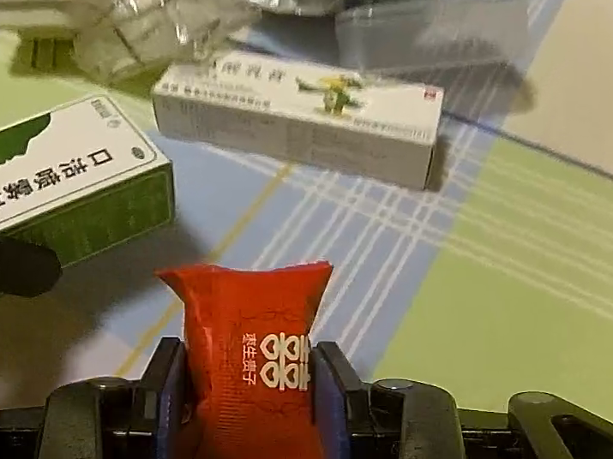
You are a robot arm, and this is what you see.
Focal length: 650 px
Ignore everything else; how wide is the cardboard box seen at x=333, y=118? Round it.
approx. 0.05 meters

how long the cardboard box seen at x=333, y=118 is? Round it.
approx. 0.12 meters

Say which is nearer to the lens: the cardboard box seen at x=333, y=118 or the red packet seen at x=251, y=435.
the red packet

